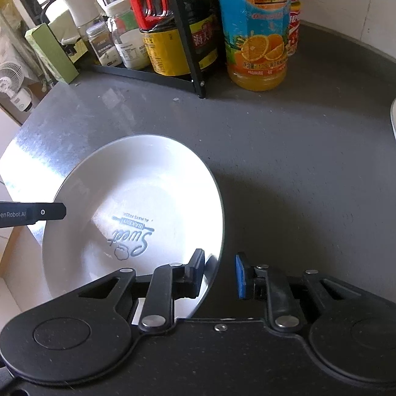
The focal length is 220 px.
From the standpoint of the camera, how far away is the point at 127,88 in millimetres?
346

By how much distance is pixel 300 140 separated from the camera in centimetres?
24.2

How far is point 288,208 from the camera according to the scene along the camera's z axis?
0.216 m

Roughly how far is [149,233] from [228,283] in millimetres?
87

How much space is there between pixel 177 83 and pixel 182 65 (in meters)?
0.033

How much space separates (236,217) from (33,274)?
0.971ft

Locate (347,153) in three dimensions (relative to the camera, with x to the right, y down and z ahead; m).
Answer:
(0.176, -0.054, 0.223)

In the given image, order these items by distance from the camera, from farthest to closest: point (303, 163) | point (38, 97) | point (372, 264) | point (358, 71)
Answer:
point (38, 97)
point (358, 71)
point (303, 163)
point (372, 264)

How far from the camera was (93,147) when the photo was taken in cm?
30.7

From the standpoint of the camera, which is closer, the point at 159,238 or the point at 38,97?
the point at 159,238

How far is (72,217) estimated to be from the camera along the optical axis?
20.7cm

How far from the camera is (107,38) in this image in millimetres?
315

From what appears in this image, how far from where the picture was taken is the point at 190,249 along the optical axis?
0.585 feet

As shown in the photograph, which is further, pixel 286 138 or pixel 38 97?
pixel 38 97

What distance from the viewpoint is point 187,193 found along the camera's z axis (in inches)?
7.46

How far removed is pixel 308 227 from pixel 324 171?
0.224 ft

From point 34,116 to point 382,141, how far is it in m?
0.673

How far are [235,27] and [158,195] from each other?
0.661ft

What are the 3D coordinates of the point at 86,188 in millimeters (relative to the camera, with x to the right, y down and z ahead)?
(-115, -9, 212)

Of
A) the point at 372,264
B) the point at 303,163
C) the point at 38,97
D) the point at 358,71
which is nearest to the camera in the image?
the point at 372,264

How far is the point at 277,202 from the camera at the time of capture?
0.221 metres

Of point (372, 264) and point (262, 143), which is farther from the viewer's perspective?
point (262, 143)

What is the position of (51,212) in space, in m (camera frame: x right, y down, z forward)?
(-0.144, 0.014, 0.188)
